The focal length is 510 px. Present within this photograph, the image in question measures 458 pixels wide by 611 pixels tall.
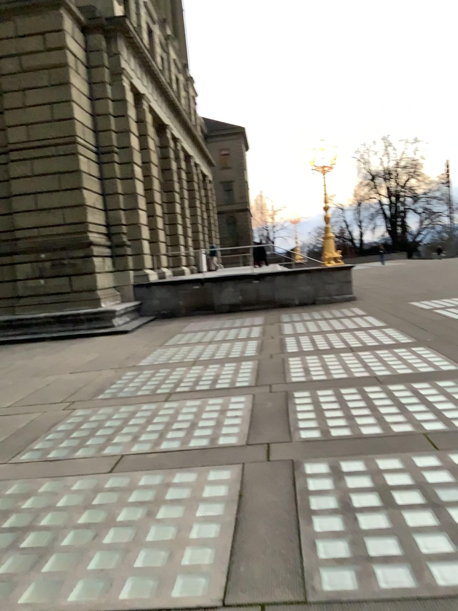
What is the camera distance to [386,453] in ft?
13.2

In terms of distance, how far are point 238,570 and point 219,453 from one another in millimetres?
1695

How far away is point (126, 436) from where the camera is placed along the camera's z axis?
16.0ft

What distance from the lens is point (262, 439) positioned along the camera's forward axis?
4.64 m

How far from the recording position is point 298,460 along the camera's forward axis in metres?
4.05

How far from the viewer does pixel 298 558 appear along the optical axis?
2.73m

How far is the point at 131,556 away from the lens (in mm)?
2916

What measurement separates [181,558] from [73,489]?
4.67 feet

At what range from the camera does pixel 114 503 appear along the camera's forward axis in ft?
11.8

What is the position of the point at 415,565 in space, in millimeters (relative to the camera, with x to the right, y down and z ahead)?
(952, 1356, 2594)

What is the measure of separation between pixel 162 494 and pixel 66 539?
2.45 ft

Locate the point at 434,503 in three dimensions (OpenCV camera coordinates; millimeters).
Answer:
(1269, 1260, 3139)

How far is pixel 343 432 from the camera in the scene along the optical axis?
4676 millimetres

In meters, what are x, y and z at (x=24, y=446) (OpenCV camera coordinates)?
(-1.96, 1.41, 4.89)

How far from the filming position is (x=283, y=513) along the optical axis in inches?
127
